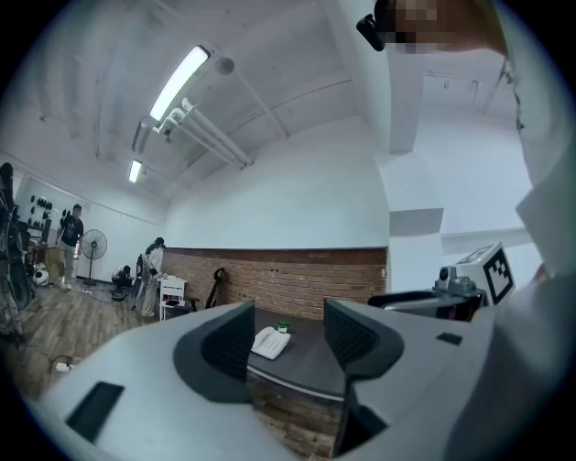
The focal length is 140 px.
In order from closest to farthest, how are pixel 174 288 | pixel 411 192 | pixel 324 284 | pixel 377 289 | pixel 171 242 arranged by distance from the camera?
pixel 411 192 → pixel 377 289 → pixel 324 284 → pixel 174 288 → pixel 171 242

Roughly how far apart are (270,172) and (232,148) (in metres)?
0.70

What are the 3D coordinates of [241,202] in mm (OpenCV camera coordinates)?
(-652, -399, 1852)

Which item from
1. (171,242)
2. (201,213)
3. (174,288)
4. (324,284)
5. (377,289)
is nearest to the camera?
(377,289)

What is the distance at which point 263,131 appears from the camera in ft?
5.86

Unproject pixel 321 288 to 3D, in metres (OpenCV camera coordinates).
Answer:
(0.313, 0.532, 1.193)

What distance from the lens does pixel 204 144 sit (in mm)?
1552

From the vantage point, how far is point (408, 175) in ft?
2.52

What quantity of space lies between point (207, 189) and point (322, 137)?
7.736 ft

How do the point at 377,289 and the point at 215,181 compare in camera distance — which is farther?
the point at 215,181

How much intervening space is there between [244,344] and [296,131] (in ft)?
7.41

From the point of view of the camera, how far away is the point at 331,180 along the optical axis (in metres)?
1.29

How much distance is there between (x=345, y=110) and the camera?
1.35 m

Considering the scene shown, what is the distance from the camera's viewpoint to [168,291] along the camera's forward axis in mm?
1561

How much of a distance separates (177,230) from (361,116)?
4.20 m

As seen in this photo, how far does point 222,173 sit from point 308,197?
193.3cm

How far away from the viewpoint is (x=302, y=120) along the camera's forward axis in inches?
62.06

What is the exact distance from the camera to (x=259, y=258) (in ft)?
5.29

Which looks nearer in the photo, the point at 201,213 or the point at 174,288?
the point at 174,288

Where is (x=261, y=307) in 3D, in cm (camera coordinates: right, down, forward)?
(-29.9, 86.9, 141.7)

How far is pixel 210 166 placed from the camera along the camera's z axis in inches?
98.18

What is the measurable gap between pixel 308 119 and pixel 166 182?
384.9 centimetres

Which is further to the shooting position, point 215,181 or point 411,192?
point 215,181
